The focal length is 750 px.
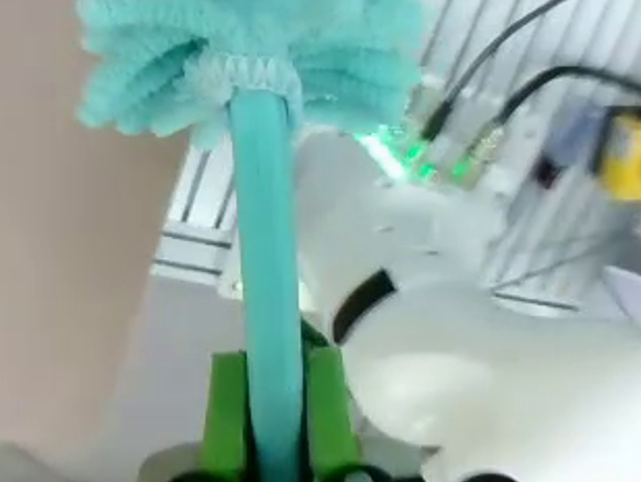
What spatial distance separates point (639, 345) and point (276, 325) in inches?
10.65

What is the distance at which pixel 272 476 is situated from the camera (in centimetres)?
12.3

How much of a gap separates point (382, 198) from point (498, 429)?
21.8cm

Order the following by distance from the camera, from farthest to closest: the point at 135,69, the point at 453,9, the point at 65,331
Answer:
the point at 453,9, the point at 65,331, the point at 135,69

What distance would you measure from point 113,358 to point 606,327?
13.12 inches

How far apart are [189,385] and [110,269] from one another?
4.278 feet

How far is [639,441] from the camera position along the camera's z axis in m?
0.314

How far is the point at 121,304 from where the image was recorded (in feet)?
1.620

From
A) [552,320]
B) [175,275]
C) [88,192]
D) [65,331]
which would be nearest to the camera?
[552,320]

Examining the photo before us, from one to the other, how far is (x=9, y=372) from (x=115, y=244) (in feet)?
0.448

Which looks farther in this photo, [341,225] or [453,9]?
[453,9]

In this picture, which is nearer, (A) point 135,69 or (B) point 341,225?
(A) point 135,69

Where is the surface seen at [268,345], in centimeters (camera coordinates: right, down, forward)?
(-0.9, 1.8, 12.6)

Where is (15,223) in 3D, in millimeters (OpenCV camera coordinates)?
(-189, -9, 441)

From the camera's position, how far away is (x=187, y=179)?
1.978 feet

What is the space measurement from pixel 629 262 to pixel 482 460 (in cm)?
49.6

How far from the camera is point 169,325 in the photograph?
1629 mm

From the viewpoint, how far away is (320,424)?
0.121m

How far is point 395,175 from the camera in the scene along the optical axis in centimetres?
55.1

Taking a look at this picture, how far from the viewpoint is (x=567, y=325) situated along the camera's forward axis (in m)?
0.375

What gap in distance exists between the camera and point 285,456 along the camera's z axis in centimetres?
12.5

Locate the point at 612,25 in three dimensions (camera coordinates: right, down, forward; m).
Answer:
(0.268, -0.187, 0.627)

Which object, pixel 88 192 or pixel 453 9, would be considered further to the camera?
pixel 453 9
